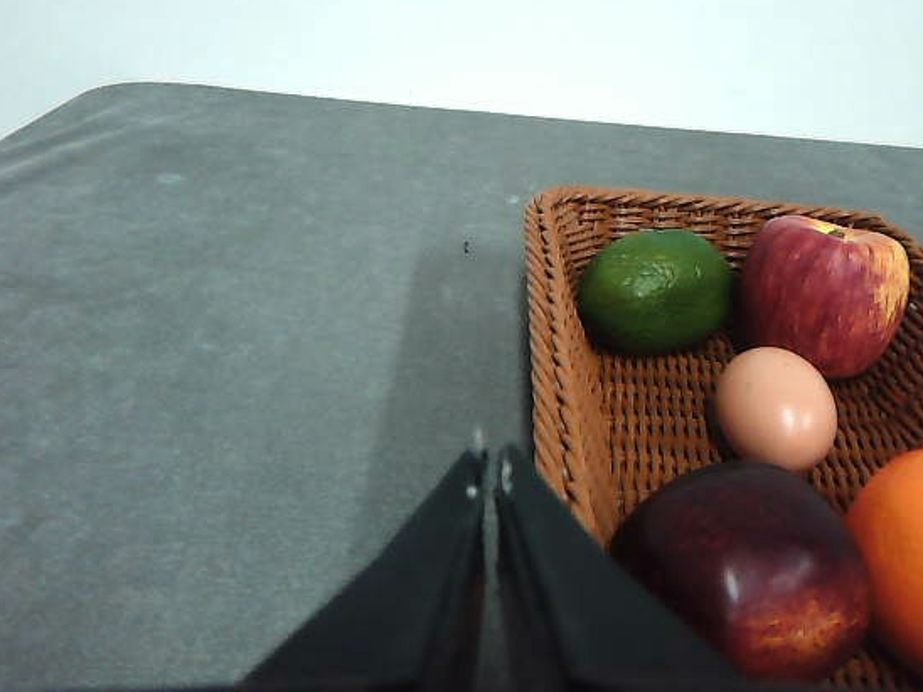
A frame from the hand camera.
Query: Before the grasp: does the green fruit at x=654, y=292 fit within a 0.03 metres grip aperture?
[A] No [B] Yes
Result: A
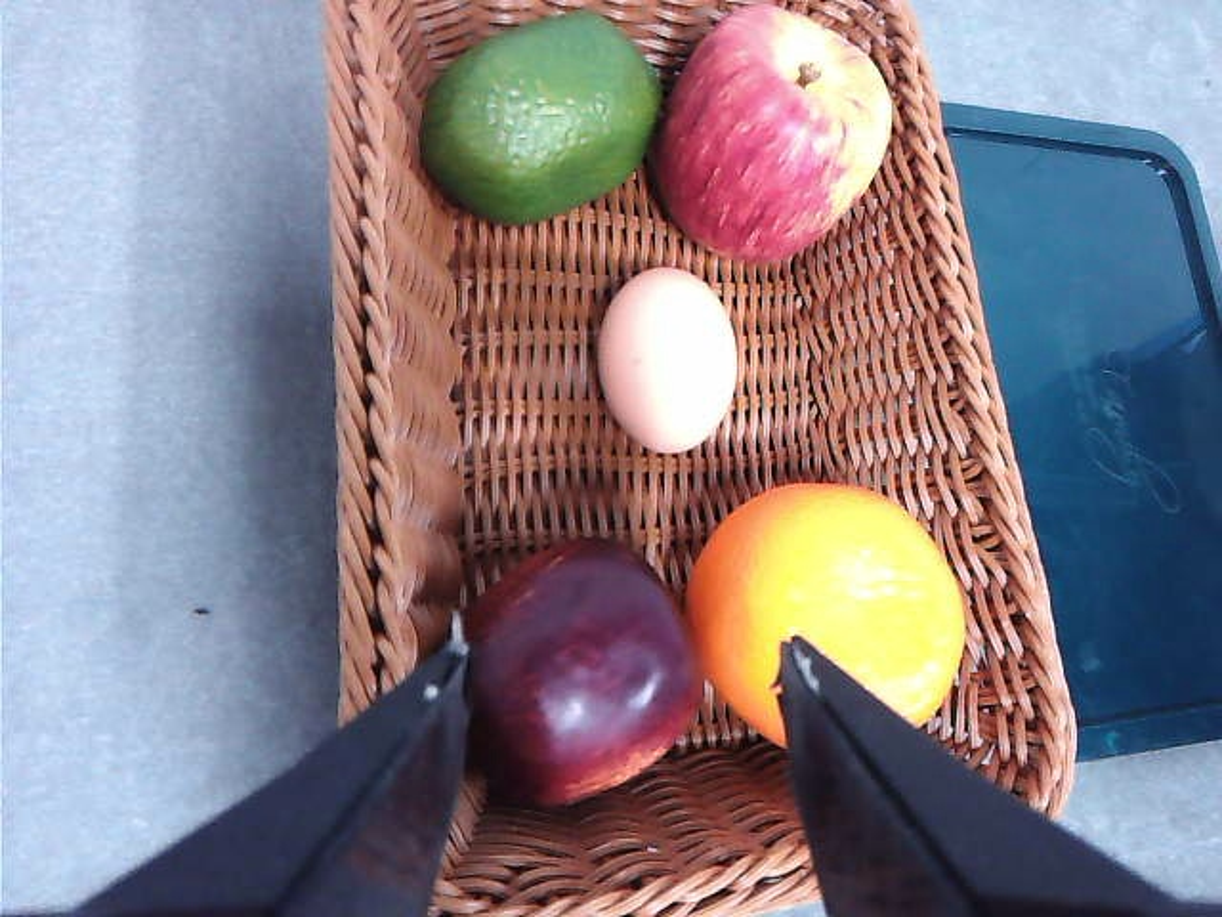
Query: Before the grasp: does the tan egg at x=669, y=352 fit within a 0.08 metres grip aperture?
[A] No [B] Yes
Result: B
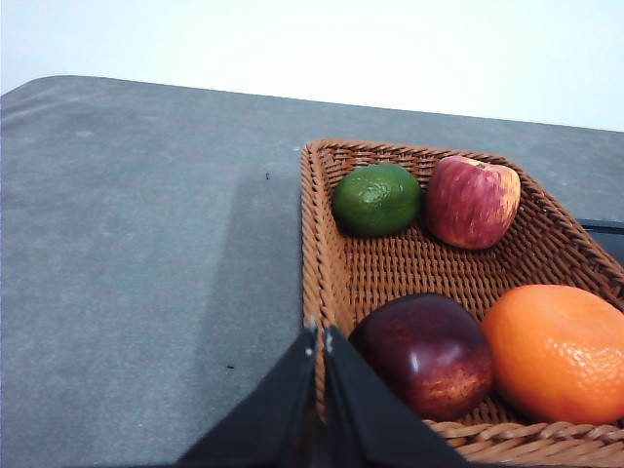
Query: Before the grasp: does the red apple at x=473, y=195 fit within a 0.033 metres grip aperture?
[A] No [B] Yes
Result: A
